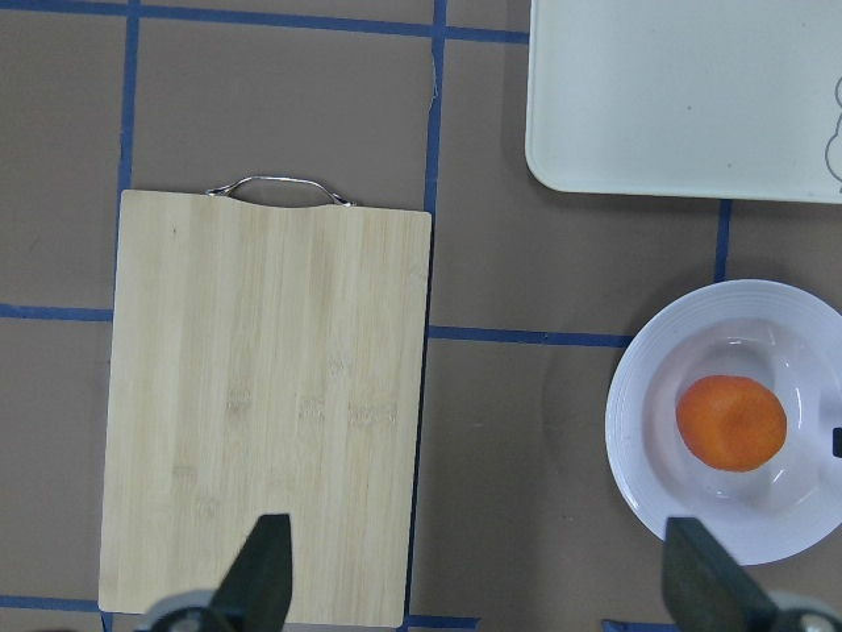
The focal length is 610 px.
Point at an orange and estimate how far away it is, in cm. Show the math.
Position in the image: (732, 420)
Endpoints: (731, 375), (731, 470)
Apparent span = 470 − 375 = 95 px
Physical span ≈ 7.0 cm
Distance = focal length × physical span ÷ apparent span = 610 × 7.0 ÷ 95 = 44.9 cm
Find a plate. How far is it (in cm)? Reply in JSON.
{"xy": [767, 332], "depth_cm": 48.9}
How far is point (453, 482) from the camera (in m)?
0.50
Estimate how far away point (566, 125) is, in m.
0.49
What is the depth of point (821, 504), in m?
0.49
